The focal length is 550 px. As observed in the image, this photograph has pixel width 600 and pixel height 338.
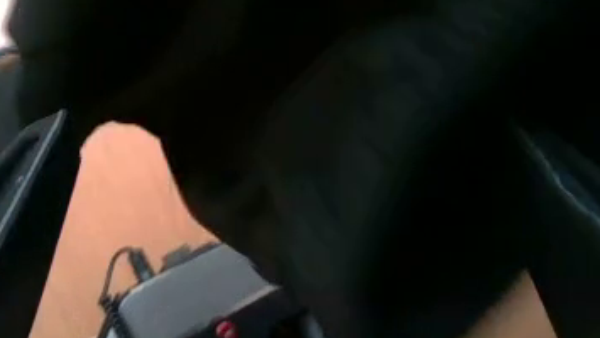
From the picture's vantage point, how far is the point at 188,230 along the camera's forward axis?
1.101 metres

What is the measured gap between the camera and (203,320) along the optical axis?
911 millimetres

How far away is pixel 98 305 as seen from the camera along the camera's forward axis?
1.008 metres

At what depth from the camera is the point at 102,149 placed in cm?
106.8

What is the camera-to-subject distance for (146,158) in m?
1.090

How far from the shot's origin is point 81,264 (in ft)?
3.366

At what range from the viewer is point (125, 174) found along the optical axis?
3.529ft

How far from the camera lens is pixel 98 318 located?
1.023m

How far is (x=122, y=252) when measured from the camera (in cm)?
106.6
